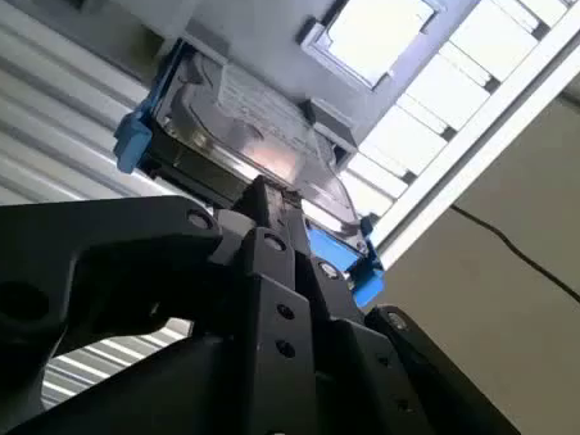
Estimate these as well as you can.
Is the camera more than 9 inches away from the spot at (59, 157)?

yes

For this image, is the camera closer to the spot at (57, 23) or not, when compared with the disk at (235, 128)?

no

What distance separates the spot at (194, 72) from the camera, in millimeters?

It's 235 millimeters away.

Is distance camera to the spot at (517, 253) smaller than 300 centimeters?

yes

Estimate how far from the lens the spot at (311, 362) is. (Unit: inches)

3.4 inches from the camera.

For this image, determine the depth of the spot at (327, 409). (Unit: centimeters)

The depth is 8.8 centimeters.

